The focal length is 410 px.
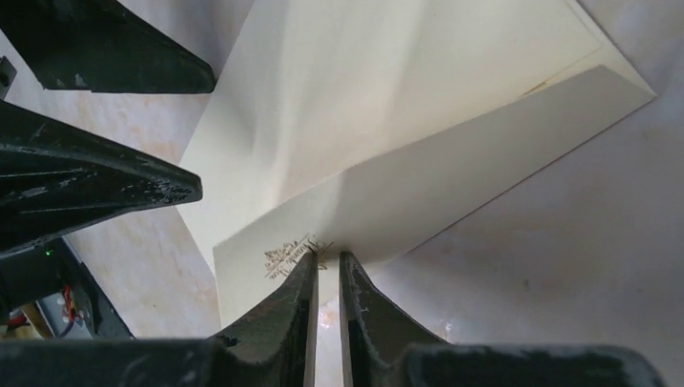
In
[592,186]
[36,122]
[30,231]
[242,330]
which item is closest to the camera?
[242,330]

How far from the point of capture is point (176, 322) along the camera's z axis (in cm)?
31.8

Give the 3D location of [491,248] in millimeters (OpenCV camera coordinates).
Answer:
(44, 16, 121)

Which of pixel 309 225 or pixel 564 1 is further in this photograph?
pixel 309 225

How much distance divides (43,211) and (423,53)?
5.67 inches

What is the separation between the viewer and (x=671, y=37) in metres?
0.082

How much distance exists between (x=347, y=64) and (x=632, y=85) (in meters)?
0.081

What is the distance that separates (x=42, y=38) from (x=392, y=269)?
16.5 cm

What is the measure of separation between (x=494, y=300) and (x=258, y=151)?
0.375 feet

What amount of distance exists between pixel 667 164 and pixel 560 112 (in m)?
0.024

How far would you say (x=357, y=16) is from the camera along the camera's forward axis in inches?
5.12

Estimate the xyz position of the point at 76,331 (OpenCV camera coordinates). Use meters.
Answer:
(-0.378, 0.196, 0.576)

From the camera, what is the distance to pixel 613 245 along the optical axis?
99 millimetres

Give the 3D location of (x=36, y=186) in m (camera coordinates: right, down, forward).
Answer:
(-0.100, -0.002, 0.133)

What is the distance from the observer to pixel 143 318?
14.70 inches

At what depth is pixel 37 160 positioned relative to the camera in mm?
128

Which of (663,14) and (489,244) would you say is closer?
(663,14)

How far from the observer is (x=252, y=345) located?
6.9 centimetres

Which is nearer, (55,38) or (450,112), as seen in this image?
(450,112)

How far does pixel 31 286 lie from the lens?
47.7cm

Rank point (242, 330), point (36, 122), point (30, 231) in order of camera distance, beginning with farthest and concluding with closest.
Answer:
point (30, 231), point (36, 122), point (242, 330)

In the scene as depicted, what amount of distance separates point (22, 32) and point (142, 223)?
172mm

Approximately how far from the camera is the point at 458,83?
11.4cm
